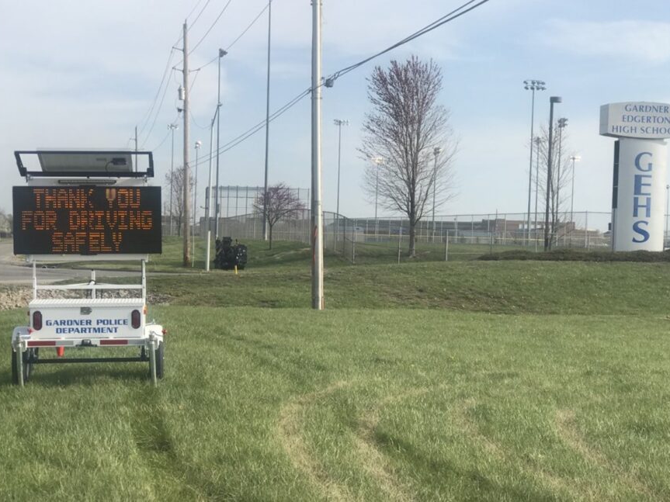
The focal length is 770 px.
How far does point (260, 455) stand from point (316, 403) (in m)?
1.79

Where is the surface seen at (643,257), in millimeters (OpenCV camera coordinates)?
(12384, 250, 30638)

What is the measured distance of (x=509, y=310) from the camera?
917 inches

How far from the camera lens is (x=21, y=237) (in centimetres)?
889

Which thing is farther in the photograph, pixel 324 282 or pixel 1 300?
pixel 324 282

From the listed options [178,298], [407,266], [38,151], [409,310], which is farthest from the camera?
[407,266]

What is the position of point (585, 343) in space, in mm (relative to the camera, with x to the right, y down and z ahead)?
(4177, 1539, 12738)

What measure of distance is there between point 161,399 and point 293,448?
6.84ft

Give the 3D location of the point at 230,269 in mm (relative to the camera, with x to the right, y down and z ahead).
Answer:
(-5675, 1010, 41538)

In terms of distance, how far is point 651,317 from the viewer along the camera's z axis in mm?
20460

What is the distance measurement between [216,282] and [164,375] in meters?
18.6

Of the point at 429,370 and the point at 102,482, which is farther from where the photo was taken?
the point at 429,370

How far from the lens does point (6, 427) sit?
21.7ft

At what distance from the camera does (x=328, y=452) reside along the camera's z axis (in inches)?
229

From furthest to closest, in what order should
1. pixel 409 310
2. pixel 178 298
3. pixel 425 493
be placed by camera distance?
pixel 178 298 > pixel 409 310 > pixel 425 493

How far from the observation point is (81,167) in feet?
30.6

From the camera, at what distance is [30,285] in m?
26.0

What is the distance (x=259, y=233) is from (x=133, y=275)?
4130cm

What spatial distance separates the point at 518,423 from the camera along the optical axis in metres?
6.71

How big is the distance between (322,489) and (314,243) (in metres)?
14.9

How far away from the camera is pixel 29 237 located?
350 inches

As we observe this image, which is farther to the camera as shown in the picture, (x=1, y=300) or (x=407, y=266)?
(x=407, y=266)

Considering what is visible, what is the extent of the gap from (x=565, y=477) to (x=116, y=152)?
20.6 ft
